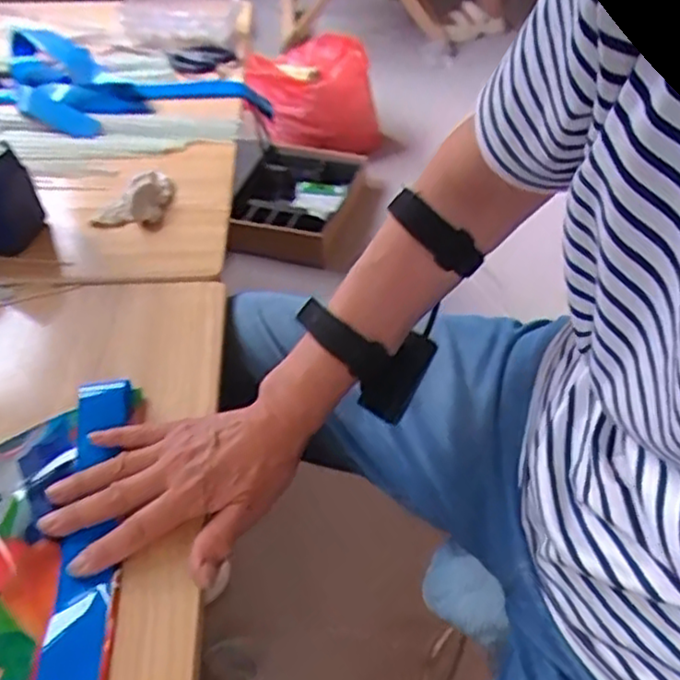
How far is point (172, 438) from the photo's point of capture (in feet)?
1.608

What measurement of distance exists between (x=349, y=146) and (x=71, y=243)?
3.506ft

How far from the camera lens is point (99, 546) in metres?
0.449

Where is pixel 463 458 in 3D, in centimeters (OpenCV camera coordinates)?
(9.2, 8.9, 51.8)

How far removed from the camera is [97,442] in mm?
508

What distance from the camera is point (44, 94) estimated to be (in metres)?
0.885

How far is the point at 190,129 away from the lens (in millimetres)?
863

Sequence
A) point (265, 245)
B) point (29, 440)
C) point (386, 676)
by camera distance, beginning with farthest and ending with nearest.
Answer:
point (265, 245) > point (386, 676) > point (29, 440)

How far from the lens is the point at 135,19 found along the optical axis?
1000mm

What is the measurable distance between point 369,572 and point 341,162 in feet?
3.325

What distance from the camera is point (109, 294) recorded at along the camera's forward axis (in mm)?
646

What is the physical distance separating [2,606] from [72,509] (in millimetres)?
70

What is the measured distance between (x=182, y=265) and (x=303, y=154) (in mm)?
979

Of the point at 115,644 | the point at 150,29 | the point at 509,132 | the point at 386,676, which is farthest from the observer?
the point at 150,29

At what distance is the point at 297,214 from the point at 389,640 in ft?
2.860

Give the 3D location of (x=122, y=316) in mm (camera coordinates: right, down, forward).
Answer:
(-200, -22, 632)

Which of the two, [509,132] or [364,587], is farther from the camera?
[364,587]

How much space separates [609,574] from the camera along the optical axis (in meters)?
0.345

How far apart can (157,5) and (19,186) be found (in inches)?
19.97

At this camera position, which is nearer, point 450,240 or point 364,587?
point 450,240

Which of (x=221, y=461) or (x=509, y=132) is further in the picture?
(x=221, y=461)

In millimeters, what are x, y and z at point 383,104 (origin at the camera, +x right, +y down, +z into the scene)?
(122, -654, 1914)

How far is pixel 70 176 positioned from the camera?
2.576ft
